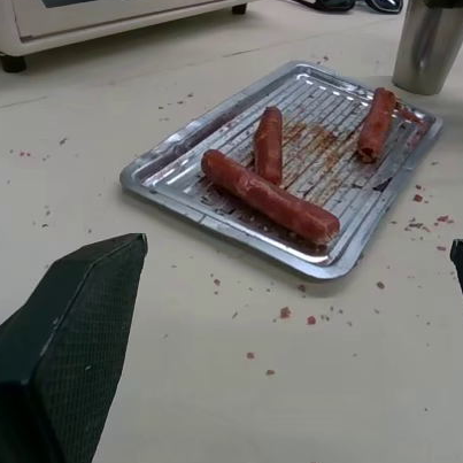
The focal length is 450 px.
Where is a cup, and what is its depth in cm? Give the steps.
Position in the image: (432, 40)
Endpoints: (421, 95), (442, 9)
Size in the image = sqrt((442 - 421)^2 + (95 - 9)^2) = 89 px
Real size: about 7.6 cm
Distance = focal length * real size / size in the image = 450 * 7.6 / 89 = 38.4 cm
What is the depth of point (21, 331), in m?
0.064
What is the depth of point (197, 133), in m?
0.308
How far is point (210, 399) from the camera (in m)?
0.173
